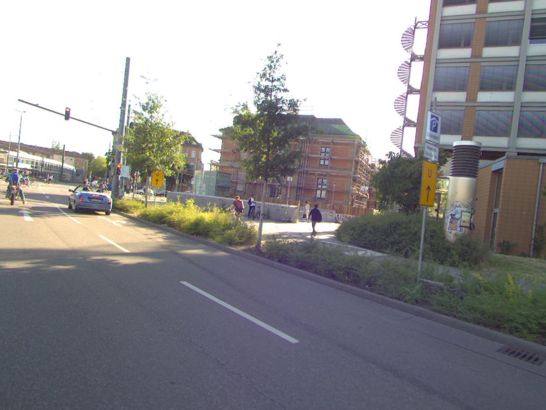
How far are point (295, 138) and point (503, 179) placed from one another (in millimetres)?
13252

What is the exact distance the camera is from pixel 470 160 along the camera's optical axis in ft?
38.8

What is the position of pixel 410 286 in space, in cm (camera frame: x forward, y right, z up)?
(684, 278, -159)

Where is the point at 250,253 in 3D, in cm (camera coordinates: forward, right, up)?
(1045, -66, -140)

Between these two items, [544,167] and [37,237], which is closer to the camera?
[37,237]

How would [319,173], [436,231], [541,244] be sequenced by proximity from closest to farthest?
[436,231], [541,244], [319,173]

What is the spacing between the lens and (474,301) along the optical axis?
594 centimetres

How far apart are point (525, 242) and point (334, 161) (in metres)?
29.9

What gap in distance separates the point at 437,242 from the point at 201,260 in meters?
8.28

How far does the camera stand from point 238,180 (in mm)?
49817

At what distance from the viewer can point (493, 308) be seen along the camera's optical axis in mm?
5428

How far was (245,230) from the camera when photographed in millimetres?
12180

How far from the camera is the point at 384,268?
7617 millimetres

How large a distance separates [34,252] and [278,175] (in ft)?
22.9

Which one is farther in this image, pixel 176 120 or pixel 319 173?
pixel 319 173

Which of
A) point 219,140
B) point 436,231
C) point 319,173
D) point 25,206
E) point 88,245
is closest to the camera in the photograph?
point 88,245

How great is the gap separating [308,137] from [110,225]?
8762 millimetres

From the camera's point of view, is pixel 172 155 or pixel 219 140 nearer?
pixel 172 155

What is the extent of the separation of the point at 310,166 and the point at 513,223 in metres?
31.2

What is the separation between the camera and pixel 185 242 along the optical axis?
468 inches

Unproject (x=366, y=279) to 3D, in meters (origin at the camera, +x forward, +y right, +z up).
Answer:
(7.29, 2.00, -1.54)

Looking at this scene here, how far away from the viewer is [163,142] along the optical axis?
2024 centimetres

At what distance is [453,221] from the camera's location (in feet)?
39.5
